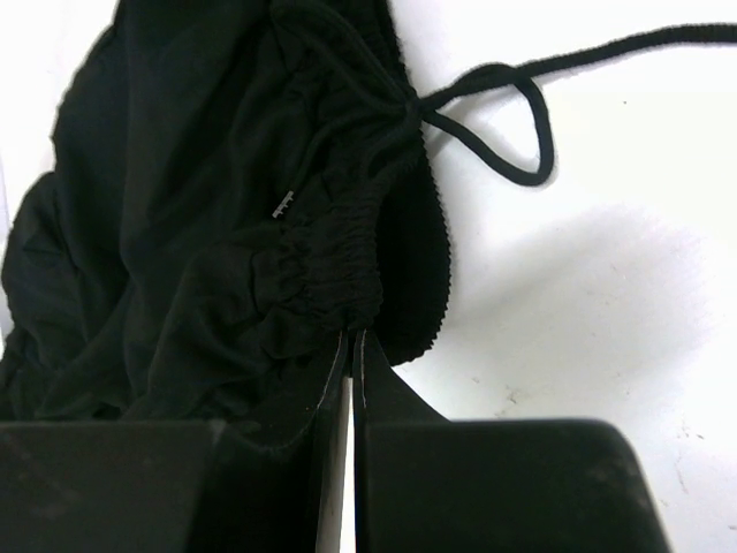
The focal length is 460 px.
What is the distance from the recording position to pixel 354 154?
0.20 meters

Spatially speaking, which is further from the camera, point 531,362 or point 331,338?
point 531,362

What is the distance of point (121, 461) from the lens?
0.104ft

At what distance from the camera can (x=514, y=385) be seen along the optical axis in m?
0.20

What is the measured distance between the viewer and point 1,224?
421 millimetres

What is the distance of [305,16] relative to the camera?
0.618 feet

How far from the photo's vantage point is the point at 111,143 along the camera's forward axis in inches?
10.76

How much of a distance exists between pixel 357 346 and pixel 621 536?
98 millimetres

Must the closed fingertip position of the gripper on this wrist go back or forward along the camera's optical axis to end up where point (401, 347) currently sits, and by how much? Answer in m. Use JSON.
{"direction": "forward", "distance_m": 0.048}

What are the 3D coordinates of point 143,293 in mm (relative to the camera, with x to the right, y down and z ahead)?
(-124, 7, 246)

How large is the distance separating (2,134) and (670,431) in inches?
19.62

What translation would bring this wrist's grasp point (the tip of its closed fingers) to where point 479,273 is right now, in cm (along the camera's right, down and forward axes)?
(5.2, -2.2, 4.6)

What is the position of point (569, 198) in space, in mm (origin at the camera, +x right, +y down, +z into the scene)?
(73, -30, 167)

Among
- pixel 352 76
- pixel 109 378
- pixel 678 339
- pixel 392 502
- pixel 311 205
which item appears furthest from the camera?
pixel 109 378

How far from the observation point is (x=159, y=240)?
0.23m

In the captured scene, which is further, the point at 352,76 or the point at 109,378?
the point at 109,378

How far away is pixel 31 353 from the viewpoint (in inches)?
17.19

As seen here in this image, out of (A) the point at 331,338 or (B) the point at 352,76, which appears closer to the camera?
(A) the point at 331,338

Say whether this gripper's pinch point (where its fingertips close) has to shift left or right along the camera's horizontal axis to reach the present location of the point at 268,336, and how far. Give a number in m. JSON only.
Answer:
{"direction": "left", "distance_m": 0.035}

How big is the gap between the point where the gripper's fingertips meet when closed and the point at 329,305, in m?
0.02

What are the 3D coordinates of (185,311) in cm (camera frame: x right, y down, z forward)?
(-8.0, 1.4, 19.6)

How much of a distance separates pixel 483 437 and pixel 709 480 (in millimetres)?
199

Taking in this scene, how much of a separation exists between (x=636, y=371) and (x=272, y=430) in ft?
0.52

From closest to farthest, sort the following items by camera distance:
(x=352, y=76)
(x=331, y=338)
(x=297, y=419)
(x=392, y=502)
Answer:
(x=392, y=502) < (x=297, y=419) < (x=331, y=338) < (x=352, y=76)

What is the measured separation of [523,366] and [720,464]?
0.257 feet

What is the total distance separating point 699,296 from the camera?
15.5 centimetres

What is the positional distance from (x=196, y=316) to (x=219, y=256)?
28mm
